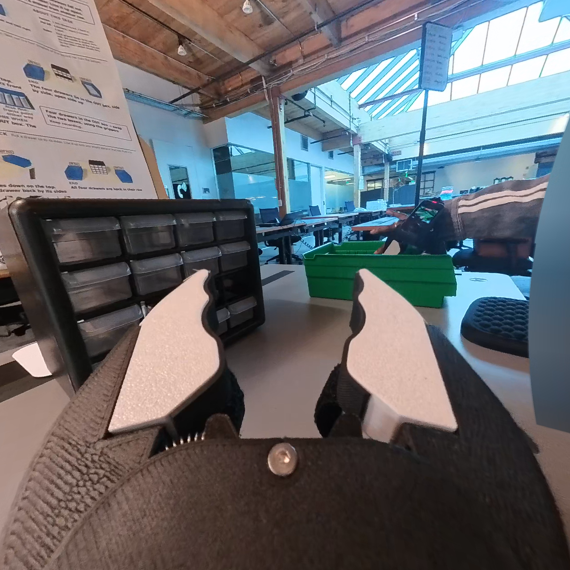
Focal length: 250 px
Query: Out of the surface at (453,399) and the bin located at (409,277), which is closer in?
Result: the surface at (453,399)
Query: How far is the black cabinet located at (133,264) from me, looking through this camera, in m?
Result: 0.266 m
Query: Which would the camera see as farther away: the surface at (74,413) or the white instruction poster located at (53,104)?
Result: the white instruction poster located at (53,104)
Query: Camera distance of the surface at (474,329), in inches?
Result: 13.3 in
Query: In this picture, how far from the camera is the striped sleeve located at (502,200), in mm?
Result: 431 mm
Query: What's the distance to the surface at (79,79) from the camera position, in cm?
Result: 42.9 cm
